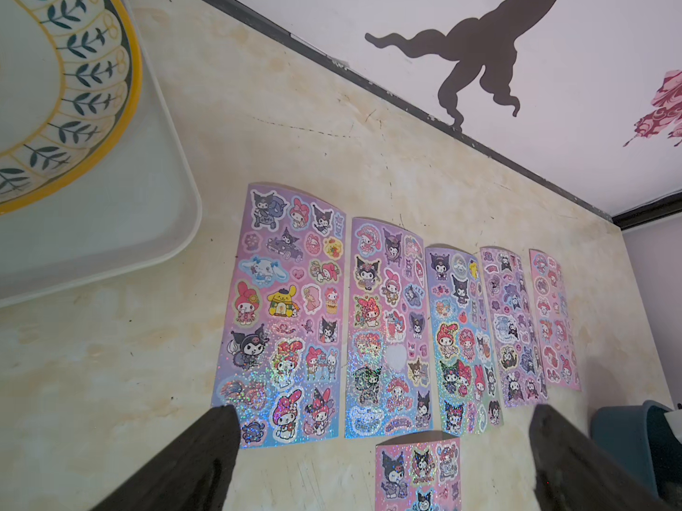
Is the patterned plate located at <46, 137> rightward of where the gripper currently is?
no
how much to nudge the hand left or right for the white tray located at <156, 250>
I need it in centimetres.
Roughly 13.4 centimetres to the left for the white tray located at <156, 250>.
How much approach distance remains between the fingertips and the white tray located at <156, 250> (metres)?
Still 0.108 metres.
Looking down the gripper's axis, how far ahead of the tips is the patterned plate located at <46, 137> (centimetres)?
About 11.4 centimetres.
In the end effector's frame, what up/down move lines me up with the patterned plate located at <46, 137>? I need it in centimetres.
The gripper's vertical error to the patterned plate located at <46, 137>, expressed in its own frame, is 6.1 centimetres up.
